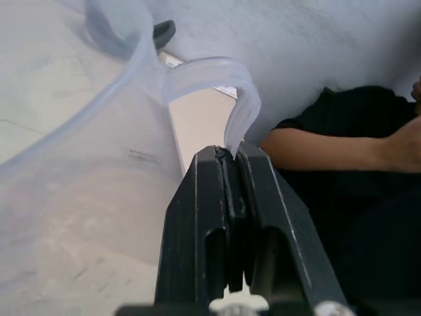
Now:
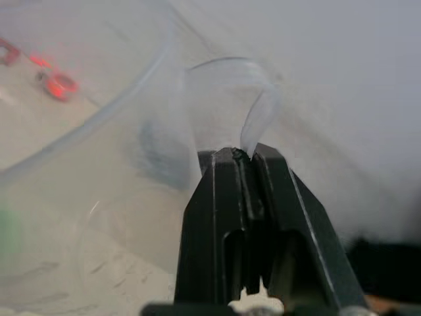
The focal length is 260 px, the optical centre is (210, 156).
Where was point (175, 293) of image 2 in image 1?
on the gripper
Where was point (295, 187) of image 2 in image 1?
on the gripper
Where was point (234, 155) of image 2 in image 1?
on the gripper
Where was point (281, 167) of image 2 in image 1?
on the gripper
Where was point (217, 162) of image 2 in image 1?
on the gripper
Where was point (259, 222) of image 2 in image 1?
on the gripper
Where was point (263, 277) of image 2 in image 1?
on the gripper
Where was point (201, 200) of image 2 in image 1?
on the gripper
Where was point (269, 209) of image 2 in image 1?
on the gripper
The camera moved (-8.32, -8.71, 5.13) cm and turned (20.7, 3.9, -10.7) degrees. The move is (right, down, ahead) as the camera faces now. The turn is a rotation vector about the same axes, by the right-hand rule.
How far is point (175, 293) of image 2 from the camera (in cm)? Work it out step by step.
In image 1: it moves with the camera, so can't triangulate
Estimated depth ≈ 5.7 cm
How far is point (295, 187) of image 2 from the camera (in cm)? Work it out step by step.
In image 1: it moves with the camera, so can't triangulate
Estimated depth ≈ 6.7 cm
